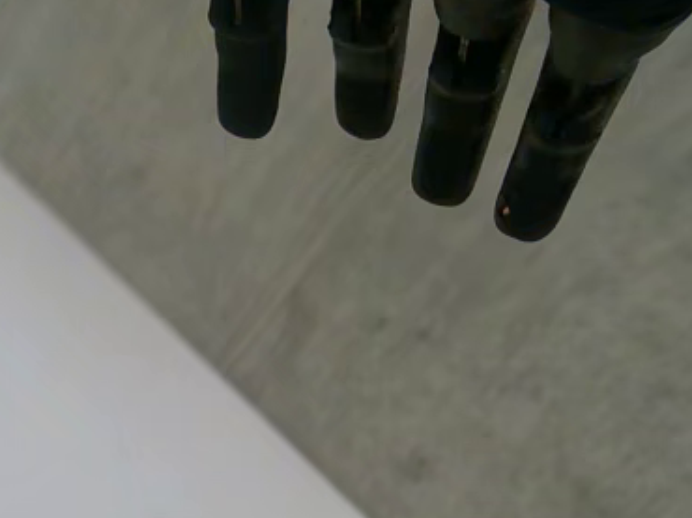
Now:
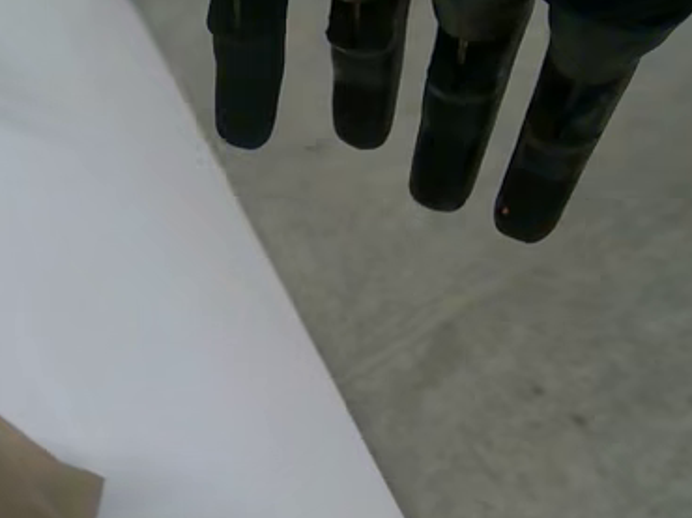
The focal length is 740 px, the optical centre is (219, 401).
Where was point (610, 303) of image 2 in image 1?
[414, 231]
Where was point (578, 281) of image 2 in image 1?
[384, 221]
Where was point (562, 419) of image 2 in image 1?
[409, 338]
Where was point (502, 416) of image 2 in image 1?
[362, 352]
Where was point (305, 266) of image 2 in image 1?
[160, 279]
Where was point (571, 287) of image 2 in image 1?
[380, 227]
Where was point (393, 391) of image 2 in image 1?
[269, 362]
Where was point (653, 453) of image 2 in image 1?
[487, 341]
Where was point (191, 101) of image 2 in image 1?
[13, 166]
